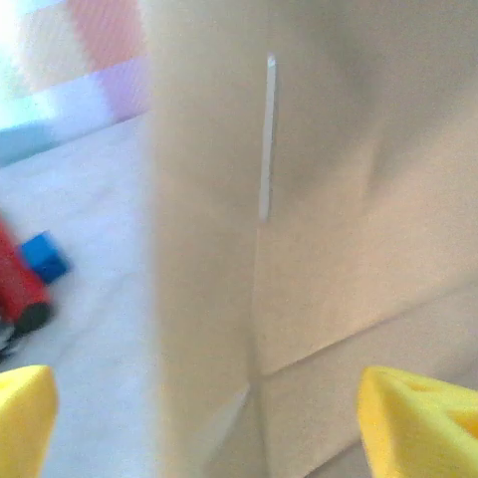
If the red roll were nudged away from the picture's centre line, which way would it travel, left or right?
left

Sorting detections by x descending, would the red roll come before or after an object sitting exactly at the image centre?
after

